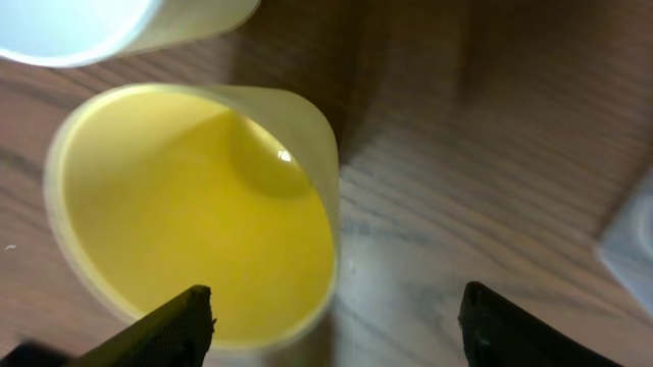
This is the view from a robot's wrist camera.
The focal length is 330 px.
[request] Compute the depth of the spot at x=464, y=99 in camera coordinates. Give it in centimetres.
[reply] About 14.1 centimetres.
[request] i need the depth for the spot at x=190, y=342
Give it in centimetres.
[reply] Close to 8.2 centimetres.
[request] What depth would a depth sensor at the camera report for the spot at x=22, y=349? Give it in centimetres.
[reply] Its depth is about 24.2 centimetres.
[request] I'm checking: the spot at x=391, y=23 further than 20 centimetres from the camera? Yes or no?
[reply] No
